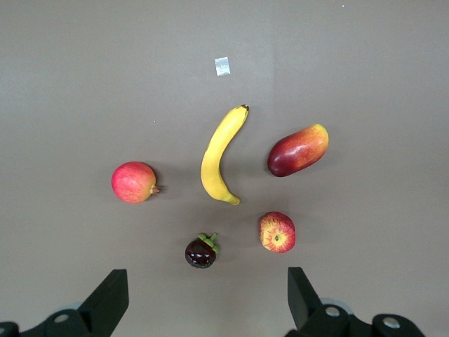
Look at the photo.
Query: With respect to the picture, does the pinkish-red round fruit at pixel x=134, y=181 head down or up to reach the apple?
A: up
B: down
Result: B: down
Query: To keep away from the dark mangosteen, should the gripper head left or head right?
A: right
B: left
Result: A: right
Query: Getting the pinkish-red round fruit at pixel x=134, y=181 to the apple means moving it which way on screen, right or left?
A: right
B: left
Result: A: right
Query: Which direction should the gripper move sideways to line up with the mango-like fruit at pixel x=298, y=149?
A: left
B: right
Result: B: right
